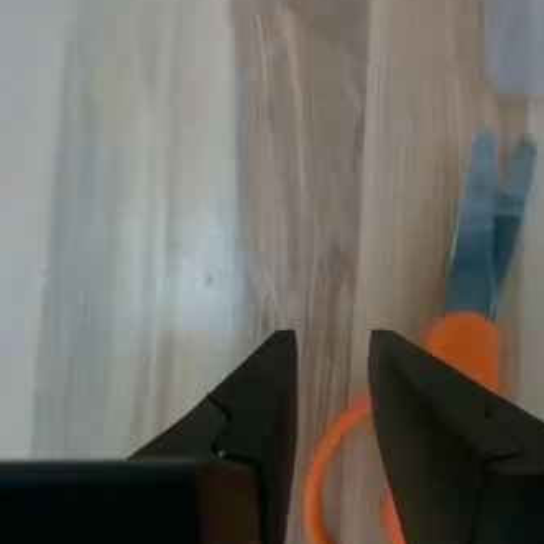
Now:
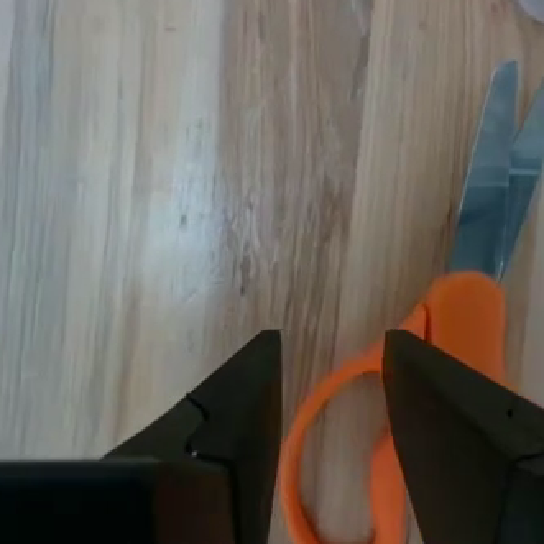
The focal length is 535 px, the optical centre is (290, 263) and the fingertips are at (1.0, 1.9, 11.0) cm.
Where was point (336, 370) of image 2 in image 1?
[350, 408]
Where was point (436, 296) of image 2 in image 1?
[435, 336]
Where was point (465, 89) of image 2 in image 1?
[451, 157]
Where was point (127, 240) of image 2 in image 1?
[161, 301]
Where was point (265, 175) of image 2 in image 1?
[280, 239]
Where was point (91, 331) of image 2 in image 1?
[131, 380]
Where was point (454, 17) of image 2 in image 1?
[436, 96]
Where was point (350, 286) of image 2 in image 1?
[359, 332]
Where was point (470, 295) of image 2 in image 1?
[467, 334]
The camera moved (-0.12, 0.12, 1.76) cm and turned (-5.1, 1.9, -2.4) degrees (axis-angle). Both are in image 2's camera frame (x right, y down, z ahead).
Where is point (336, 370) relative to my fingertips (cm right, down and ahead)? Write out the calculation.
Match in image 1: (350, 408)
Lens distortion: small
Without the rotation = (350, 408) rotated by (5.1, -1.9, 2.4) degrees = (326, 360)
Shift in x = 326 - 336 = -10 px
Pixels from centre = 326 - 290 = 36 px
Depth = (focal length * move right - pixels from centre * move ahead) / shift = (535 * (-0.12) - 36 * 1.76) / (-10) = (-64.2 - 63.36) / (-10) = -127.56 / (-10) = 12.8 cm
Right of the camera = (x - centre x) * depth / focal length = (336 - 290) * 12.8 / 535 = 1.1 cm
Down from the camera = (y - centre y) * depth / focal length = (370 - 263) * 12.8 / 535 = 2.6 cm
From the fingertips = (right, down, depth) - fingertips = (1.1, 2.6, 12.8) - (1.0, 1.9, 11.0) = (0.1, 0.7, 1.8) cm
Between the fingers? no
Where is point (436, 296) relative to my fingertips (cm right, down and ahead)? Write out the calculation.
Match in image 1: (435, 336)
Lens distortion: small
Without the rotation = (435, 336) rotated by (5.1, -1.9, 2.4) degrees = (413, 293)
Shift in x = 413 - 436 = -23 px
Pixels from centre = 413 - 290 = 123 px
Depth = (focal length * move right - pixels from centre * move ahead) / shift = (535 * (-0.12) - 123 * 1.76) / (-23) = (-64.2 - 216.48) / (-23) = -280.68 / (-23) = 12.2 cm
Right of the camera = (x - centre x) * depth / focal length = (436 - 290) * 12.2 / 535 = 3.3 cm
Down from the camera = (y - centre y) * depth / focal length = (296 - 263) * 12.2 / 535 = 0.8 cm
From the fingertips = (right, down, depth) - fingertips = (3.3, 0.8, 12.2) - (1.0, 1.9, 11.0) = (2.3, -1.1, 1.2) cm
Between the fingers? no
